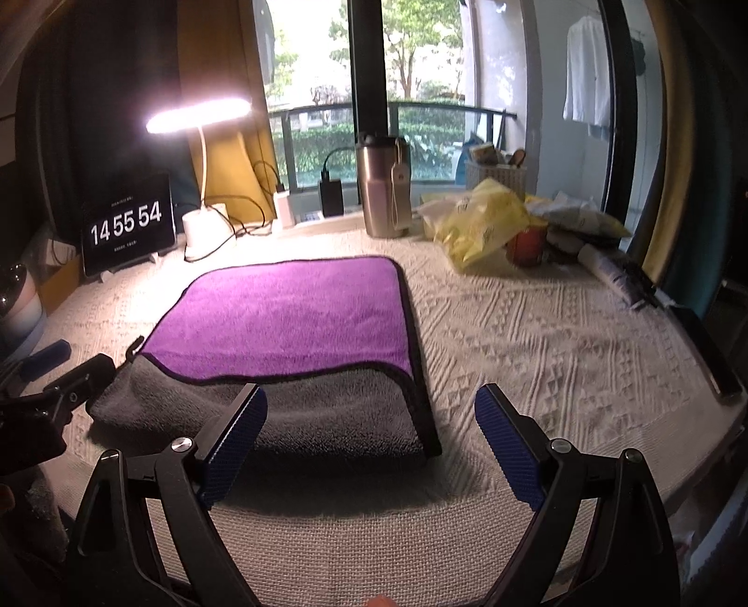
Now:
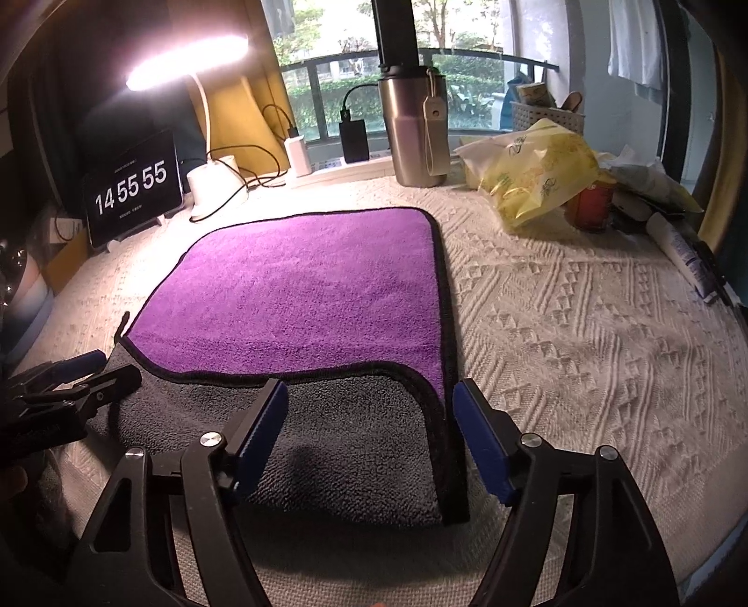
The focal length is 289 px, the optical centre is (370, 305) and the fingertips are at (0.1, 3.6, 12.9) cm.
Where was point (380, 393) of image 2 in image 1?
[369, 379]
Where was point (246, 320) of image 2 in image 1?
[256, 339]
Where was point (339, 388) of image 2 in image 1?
[339, 379]
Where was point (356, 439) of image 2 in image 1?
[356, 406]
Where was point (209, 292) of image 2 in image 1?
[219, 319]
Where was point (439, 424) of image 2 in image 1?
[412, 392]
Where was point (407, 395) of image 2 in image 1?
[388, 379]
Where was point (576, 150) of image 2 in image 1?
[510, 204]
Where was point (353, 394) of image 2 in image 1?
[349, 382]
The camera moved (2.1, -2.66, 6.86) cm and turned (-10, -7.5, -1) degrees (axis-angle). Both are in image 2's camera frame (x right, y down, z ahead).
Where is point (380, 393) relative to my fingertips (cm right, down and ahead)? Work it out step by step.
Match in image 1: (369, 379)
Lens distortion: small
Without the rotation = (369, 379) rotated by (10, 7.5, 1) degrees = (406, 328)
Disparity in y = 328 - 393 = -65 px
Pixels from centre = 328 - 305 = 23 px
Depth = (focal length * move down - pixels from centre * move ahead) / disparity = (289 * (-2.66) - 23 * 6.86) / (-65) = (-768.74 - 157.78) / (-65) = -926.52 / (-65) = 14.3 cm
Right of the camera = (x - centre x) * depth / focal length = (380 - 370) * 14.3 / 289 = 0.5 cm
Down from the camera = (y - centre y) * depth / focal length = (393 - 305) * 14.3 / 289 = 4.4 cm
Offset = (right, down, depth) - fingertips = (0.5, 4.4, 14.3) - (0.1, 3.6, 12.9) = (0.4, 0.8, 1.4) cm
Would closing now pinch that exact spot? maybe
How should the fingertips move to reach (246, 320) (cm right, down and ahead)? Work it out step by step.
Match in image 1: (256, 339)
Lens distortion: small
Without the rotation = (256, 339) rotated by (10, 7.5, 1) degrees = (298, 286)
Disparity in x = 298 - 246 = 52 px
Pixels from centre = 298 - 370 = -72 px
Depth = (focal length * move right - pixels from centre * move ahead) / disparity = (289 * 2.1 - (-72) * 6.86) / 52 = (606.9 - (-493.92)) / 52 = 1100.82 / 52 = 21.2 cm
Right of the camera: about -9.7 cm
Down from the camera: about 1.2 cm
Offset = (right, down, depth) - fingertips = (-9.7, 1.2, 21.2) - (0.1, 3.6, 12.9) = (-9.8, -2.4, 8.3) cm
Would closing now pinch that exact spot? no
